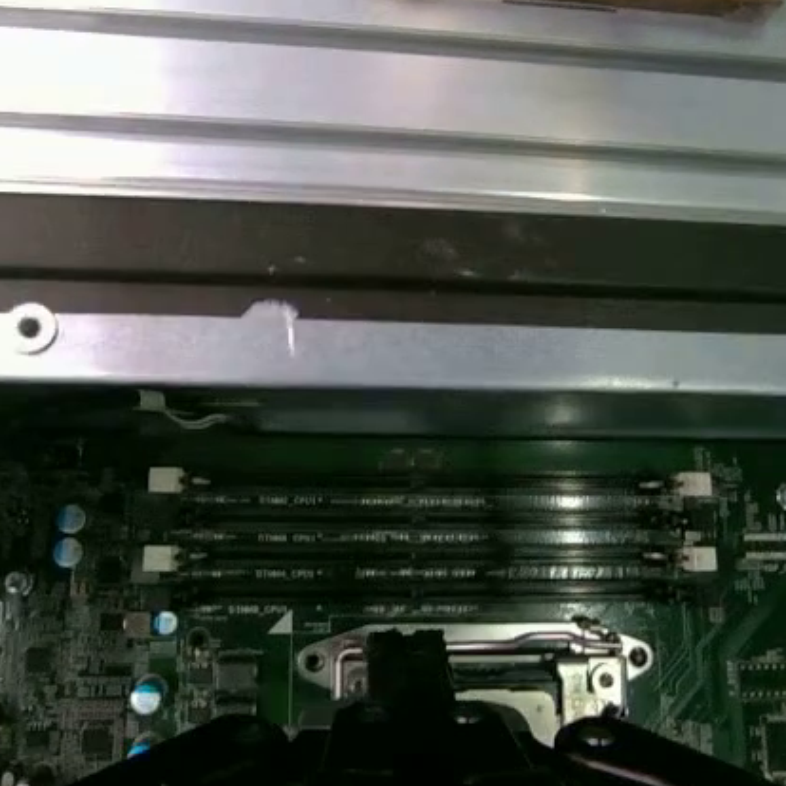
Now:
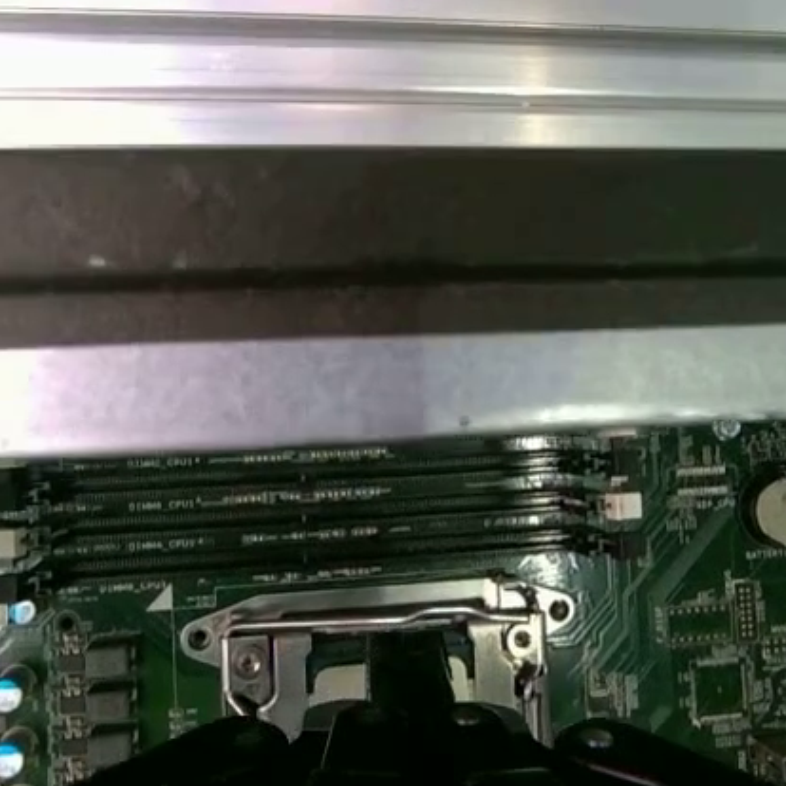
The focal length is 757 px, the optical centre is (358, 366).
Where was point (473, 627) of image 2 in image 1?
[561, 665]
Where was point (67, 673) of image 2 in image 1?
[196, 685]
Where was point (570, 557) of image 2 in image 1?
[649, 607]
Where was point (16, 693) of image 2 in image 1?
[155, 698]
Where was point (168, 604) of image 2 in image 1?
[287, 628]
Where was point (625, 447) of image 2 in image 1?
[698, 507]
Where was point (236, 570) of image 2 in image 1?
[349, 600]
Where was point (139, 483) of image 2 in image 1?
[270, 516]
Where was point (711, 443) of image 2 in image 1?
[775, 512]
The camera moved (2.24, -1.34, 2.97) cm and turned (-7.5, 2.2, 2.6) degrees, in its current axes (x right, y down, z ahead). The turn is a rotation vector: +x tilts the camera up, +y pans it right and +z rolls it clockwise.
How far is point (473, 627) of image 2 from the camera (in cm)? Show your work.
Match in image 1: (561, 665)
Lens distortion: small
Without the rotation = (561, 665) rotated by (7.5, -2.2, -2.6) degrees = (533, 545)
Disparity in y = 545 - 627 = -82 px
Pixels from centre = 545 - 366 = 179 px
Depth = (focal length × move down - pixels from centre × move ahead) / disparity = (757 × (-1.34) - 179 × 2.97) / (-82) = (-1014.38 - 531.63) / (-82) = -1546.01 / (-82) = 18.9 cm
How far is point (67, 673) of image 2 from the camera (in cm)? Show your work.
Match in image 1: (196, 685)
Lens distortion: small
Without the rotation = (196, 685) rotated by (7.5, -2.2, -2.6) degrees = (185, 583)
Disparity in x = 185 - 67 = 118 px
Pixels from centre = 185 - 358 = -173 px
Depth = (focal length × move right - pixels from centre × move ahead) / disparity = (757 × 2.24 - (-173) × 2.97) / 118 = (1695.68 - (-513.81)) / 118 = 2209.49 / 118 = 18.7 cm
